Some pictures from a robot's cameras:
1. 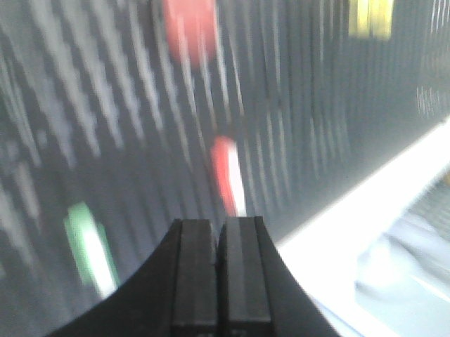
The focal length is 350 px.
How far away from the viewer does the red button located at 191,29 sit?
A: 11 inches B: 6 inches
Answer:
A
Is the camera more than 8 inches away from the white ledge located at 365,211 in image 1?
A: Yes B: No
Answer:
A
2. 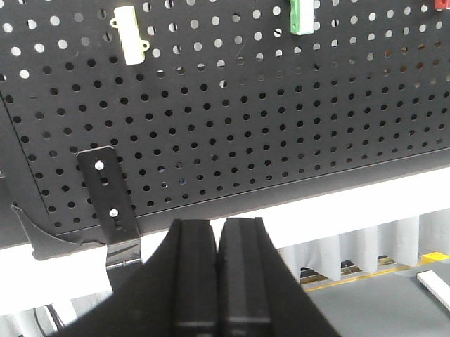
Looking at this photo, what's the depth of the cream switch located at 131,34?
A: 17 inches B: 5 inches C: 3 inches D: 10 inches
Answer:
D
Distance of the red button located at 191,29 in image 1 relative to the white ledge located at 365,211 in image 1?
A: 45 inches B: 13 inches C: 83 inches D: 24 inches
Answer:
B
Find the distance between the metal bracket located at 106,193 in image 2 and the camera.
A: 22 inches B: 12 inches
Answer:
B
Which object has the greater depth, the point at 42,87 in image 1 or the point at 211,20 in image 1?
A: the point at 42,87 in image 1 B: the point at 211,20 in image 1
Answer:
B
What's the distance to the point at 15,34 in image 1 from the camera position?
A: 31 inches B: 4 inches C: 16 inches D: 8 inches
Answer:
D
